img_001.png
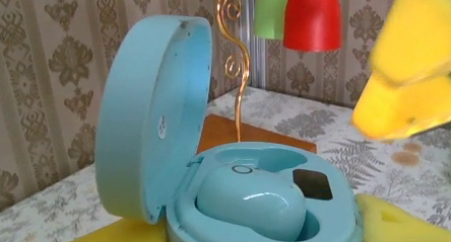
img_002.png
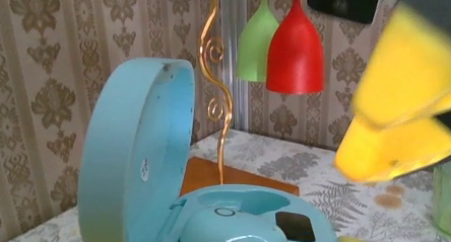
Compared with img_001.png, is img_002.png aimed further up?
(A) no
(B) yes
B
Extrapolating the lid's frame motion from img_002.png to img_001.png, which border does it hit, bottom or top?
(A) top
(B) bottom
A
